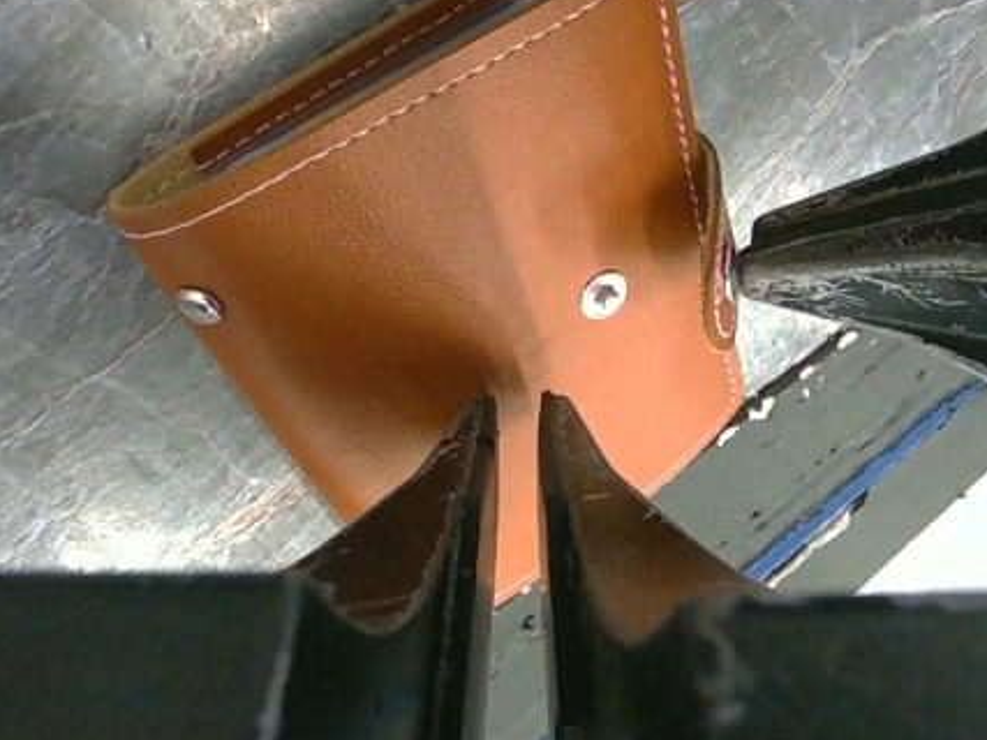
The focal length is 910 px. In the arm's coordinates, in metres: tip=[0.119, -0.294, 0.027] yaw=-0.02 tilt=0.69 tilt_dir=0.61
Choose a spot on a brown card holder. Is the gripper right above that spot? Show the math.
Brown card holder: at (387, 241)
Going straight down, the gripper lands at: (451, 367)
Gap right in the image ≈ -0.019 m
Gap up in the image ≈ 0.036 m
Image right, in the arm's axes = (cos(yaw), sin(yaw)) = (cos(-0.02), sin(-0.02)) = (1.000, -0.020)
Image up, in the arm's axes = (-sin(yaw), cos(yaw)) = (0.020, 1.000)
Move = gap right · image right + gap up · image up = -0.019 · (1.000, -0.020) + 0.036 · (0.020, 1.000) = (-0.018, 0.036) m
New position = tip + move = (0.119, -0.294) + (-0.018, 0.036) = (0.101, -0.258) m
Distance to move = √((-0.018)² + 0.036²) = 0.040 m
Lined up (within 0.02 m)? 0.040 ≥ 0.02, so no
